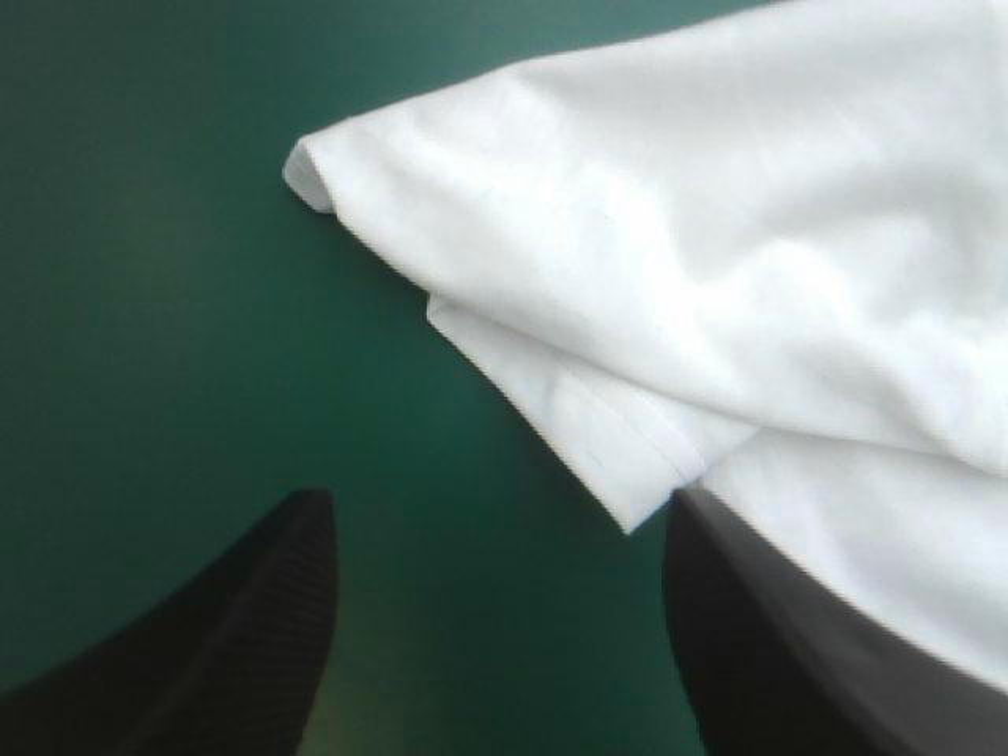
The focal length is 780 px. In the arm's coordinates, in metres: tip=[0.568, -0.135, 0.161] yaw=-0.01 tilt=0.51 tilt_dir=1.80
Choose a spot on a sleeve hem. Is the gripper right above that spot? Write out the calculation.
Sleeve hem: pixel (630, 455)
Spot straight below the gripper: (543, 504)
Error right in the image ≈ 0.021 m
Error up in the image ≈ 0.011 m
Image right, in the arm's axes = (cos(yaw), sin(yaw)) = (cos(-0.01), sin(-0.01)) = (1.000, -0.010)
Image up, in the arm's axes = (-sin(yaw), cos(yaw)) = (0.010, 1.000)
Move = error right × image right + error up × image up = 0.021 × (1.000, -0.010) + 0.011 × (0.010, 1.000) = (0.021, 0.011) m
Target = tip + move = (0.568, -0.135) + (0.021, 0.011) = (0.589, -0.124) m
Distance to move = √(0.021² + 0.011²) = 0.024 m
Lined up (within 0.02 m)? 0.024 ≥ 0.02, so no
